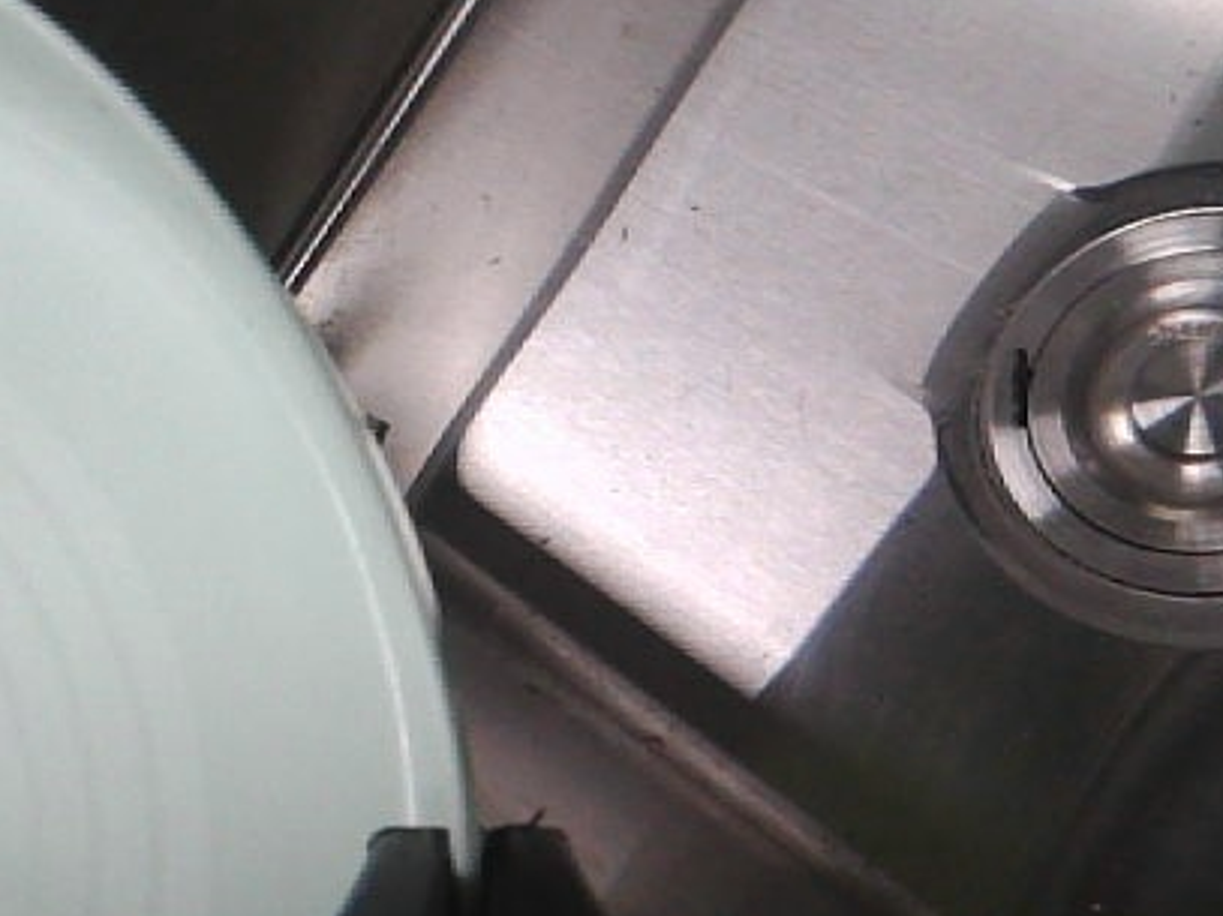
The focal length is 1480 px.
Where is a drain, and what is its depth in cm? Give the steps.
Position in the image: (1185, 430)
Edge pixels: (1172, 174), (1194, 642)
Size in the image = √((1194 - 1172)² + (642 - 174)²) = 469 px
Real size ≈ 14.5 cm
Depth = focal length · real size / size in the image = 1480 · 14.5 / 469 = 45.8 cm
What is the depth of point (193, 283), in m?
0.135
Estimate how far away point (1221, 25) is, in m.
0.462
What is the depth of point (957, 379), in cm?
47.8
